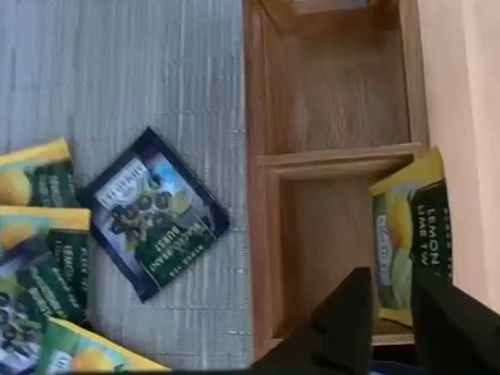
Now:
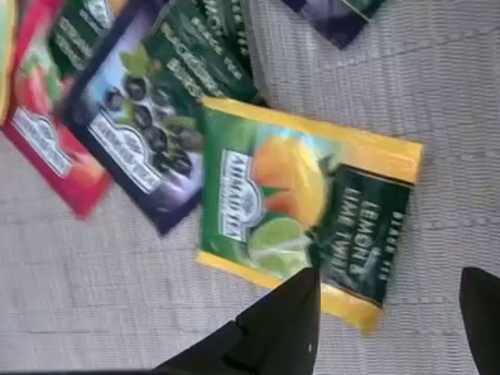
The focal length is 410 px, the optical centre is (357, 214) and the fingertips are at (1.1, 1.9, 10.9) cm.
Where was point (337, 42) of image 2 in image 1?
[141, 298]
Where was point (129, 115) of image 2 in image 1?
out of view
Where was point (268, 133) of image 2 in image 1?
[86, 344]
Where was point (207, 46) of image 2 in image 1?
[59, 284]
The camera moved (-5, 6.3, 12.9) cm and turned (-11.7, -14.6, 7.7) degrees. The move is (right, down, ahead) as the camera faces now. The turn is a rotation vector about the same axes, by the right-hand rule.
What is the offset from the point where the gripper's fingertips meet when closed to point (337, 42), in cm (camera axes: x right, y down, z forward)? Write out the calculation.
Match in image 1: (141, 298)
Lens distortion: small
Without the rotation = (141, 298) rotated by (11.7, 14.6, -7.7) degrees = (271, 228)
Disparity in y = 228 − 42 = 186 px
Pixels from centre = 228 − 214 = 14 px
Depth = (focal length × move down − pixels from centre × move ahead) ÷ disparity = (410 × 6.3 − 14 × 12.9) ÷ 186 = (2583 − 180.6) ÷ 186 = 2402.4 ÷ 186 = 12.9 cm
Right of the camera = (x − centre x) × depth ÷ focal length = (337 − 357) × 12.9 ÷ 410 = -0.6 cm
Down from the camera = (y − centre y) × depth ÷ focal length = (42 − 214) × 12.9 ÷ 410 = -5.4 cm
Offset = (right, down, depth) − fingertips = (-0.6, -5.4, 12.9) − (1.1, 1.9, 10.9) = (-1.7, -7.3, 2.0) cm
Would closing now pinch that exact spot? no
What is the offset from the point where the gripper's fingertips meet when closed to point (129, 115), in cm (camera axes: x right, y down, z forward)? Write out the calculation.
Match in image 1: out of view, so can't triangulate
Depth ≈ 15.1 cm
Right of the camera = (x − centre x) × depth ÷ focal length = (129 − 357) × 15.1 ÷ 410 = -8.4 cm
Down from the camera = (y − centre y) × depth ÷ focal length = (115 − 214) × 15.1 ÷ 410 = -3.6 cm
Offset = (right, down, depth) − fingertips = (-8.4, -3.6, 15.1) − (1.1, 1.9, 10.9) = (-9.5, -5.5, 4.2) cm
Would closing now pinch that exact spot? no
